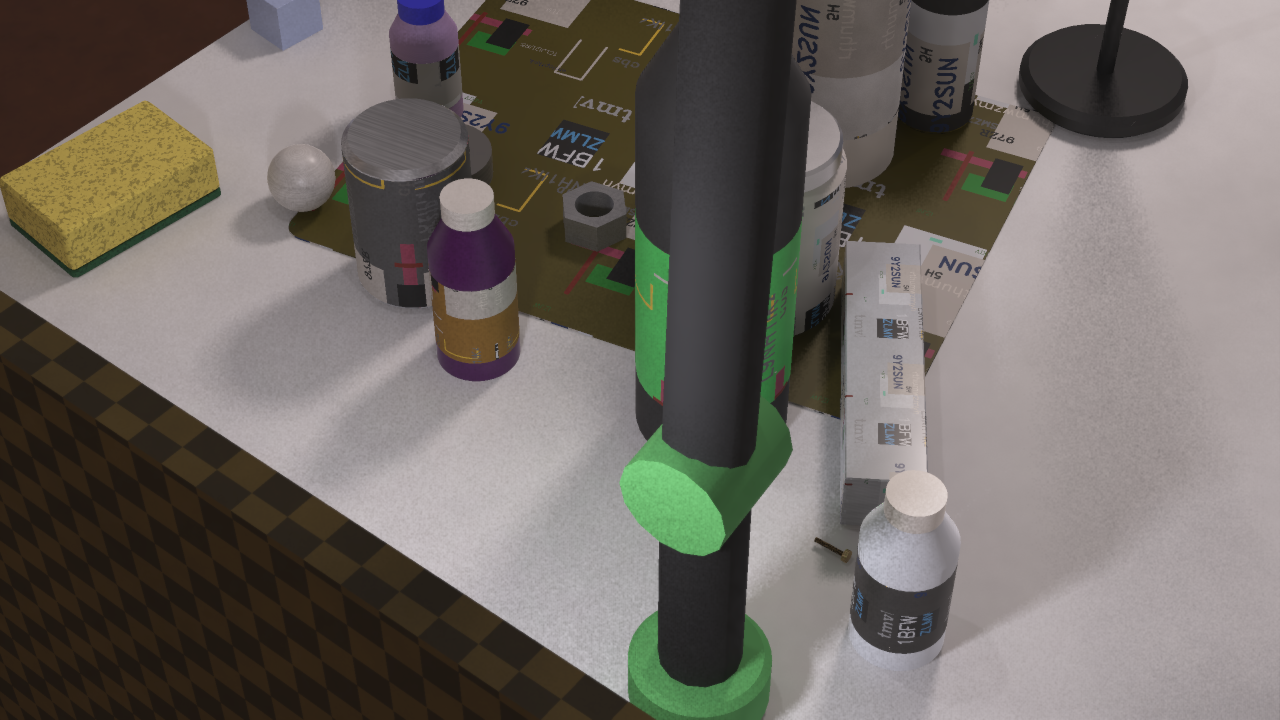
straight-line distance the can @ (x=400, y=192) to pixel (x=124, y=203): 0.20 m.
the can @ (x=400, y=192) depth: 1.18 m.
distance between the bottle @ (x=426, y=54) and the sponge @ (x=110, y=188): 0.22 m.
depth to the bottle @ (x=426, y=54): 1.32 m.
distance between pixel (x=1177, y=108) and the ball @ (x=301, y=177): 0.58 m.
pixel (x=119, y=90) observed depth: 2.64 m.
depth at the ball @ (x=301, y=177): 1.28 m.
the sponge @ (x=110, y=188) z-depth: 1.27 m.
